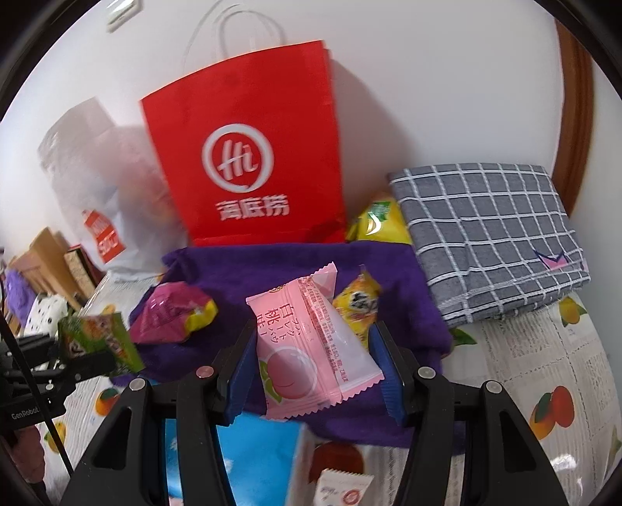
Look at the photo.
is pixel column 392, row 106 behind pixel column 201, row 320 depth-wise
Yes.

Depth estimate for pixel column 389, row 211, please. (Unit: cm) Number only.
30.8

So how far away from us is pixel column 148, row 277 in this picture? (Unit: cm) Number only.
34.6

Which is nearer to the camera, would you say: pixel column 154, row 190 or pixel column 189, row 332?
pixel column 189, row 332

